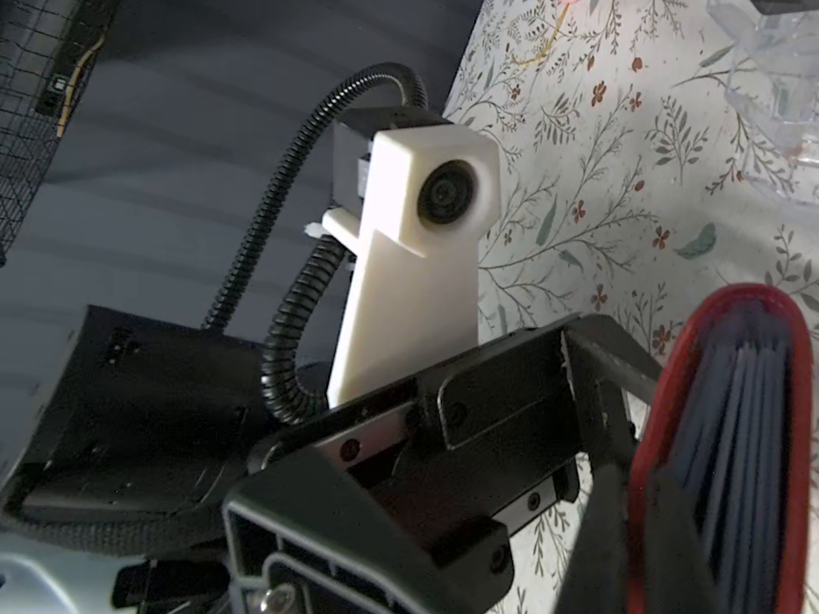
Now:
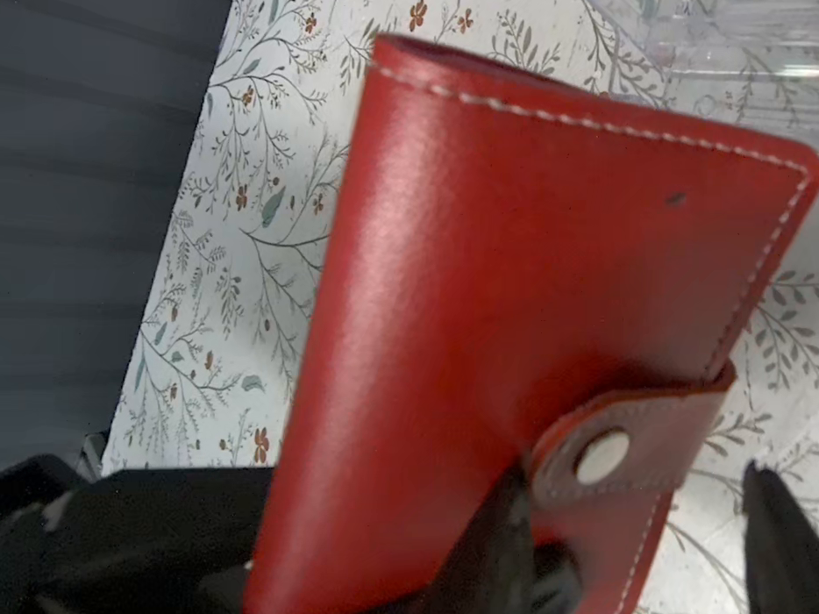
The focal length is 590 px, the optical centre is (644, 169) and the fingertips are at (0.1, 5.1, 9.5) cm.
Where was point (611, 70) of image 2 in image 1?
[748, 153]
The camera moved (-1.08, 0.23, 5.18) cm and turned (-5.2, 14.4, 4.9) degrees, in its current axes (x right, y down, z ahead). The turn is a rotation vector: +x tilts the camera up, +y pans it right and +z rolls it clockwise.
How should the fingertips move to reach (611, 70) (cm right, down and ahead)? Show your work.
Match in image 1: (748, 153)
Lens distortion: small, but non-square pixels can throw off triangulation
Depth ≈ 23.6 cm
Right of the camera ≈ -1.3 cm
Down from the camera ≈ -3.7 cm
From the fingertips = (right, down, depth) - fingertips = (-1.3, -3.7, 23.6) - (0.1, 5.1, 9.5) = (-1.4, -8.8, 14.1) cm
Between the fingers? no
